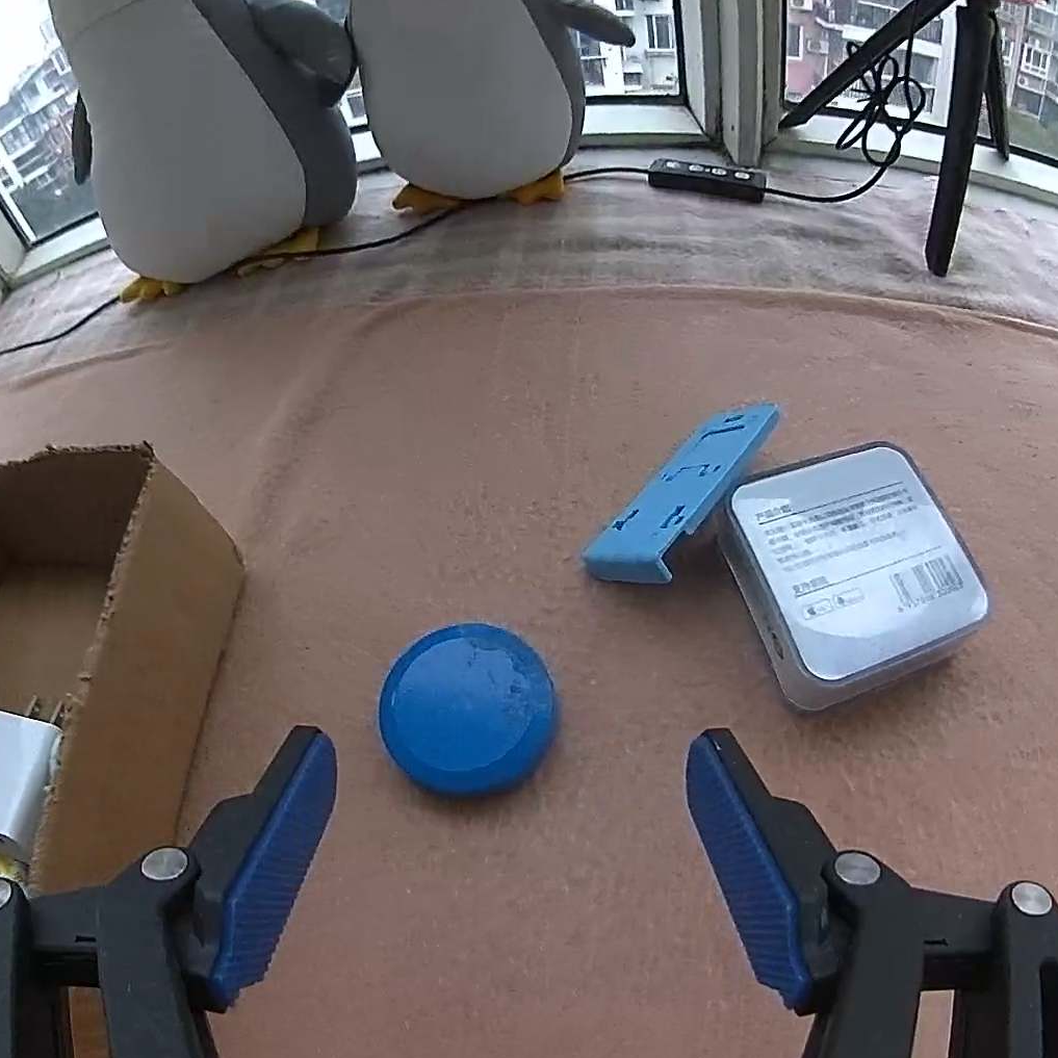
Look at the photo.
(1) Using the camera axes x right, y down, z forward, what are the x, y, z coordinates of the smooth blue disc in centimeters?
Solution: (-1.1, 3.7, 17.4)
